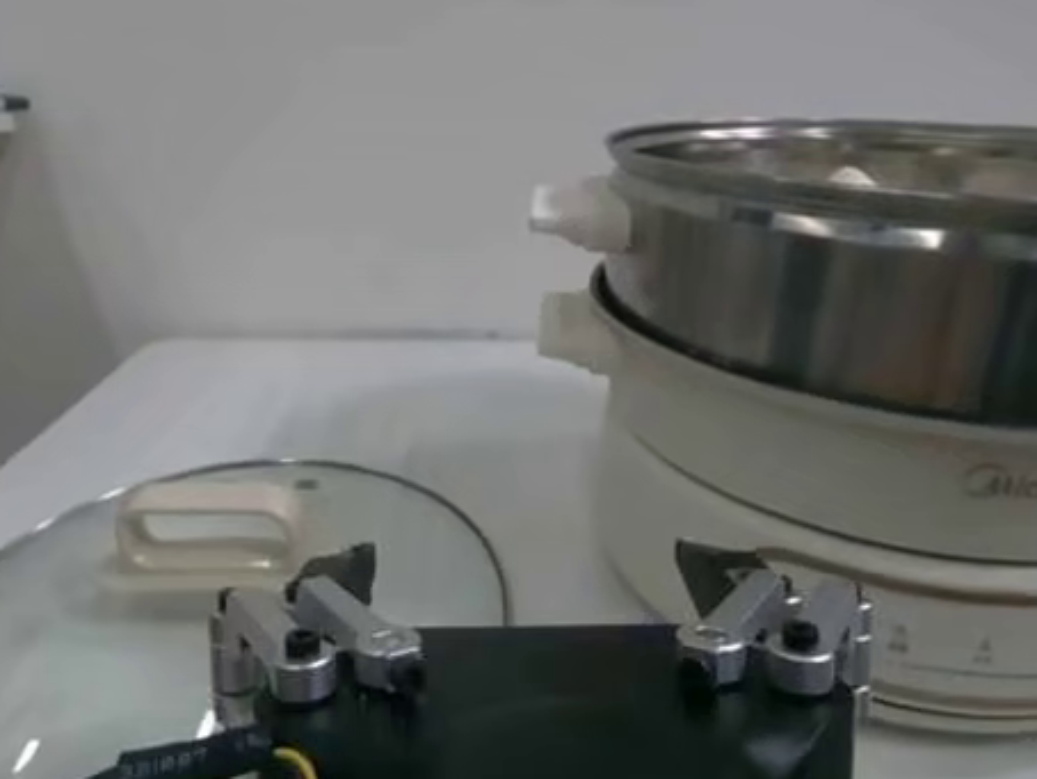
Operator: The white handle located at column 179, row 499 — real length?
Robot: 3.5 inches.
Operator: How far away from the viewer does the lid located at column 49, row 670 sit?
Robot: 13.4 inches.
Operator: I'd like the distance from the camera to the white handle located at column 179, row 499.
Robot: 13.7 inches.
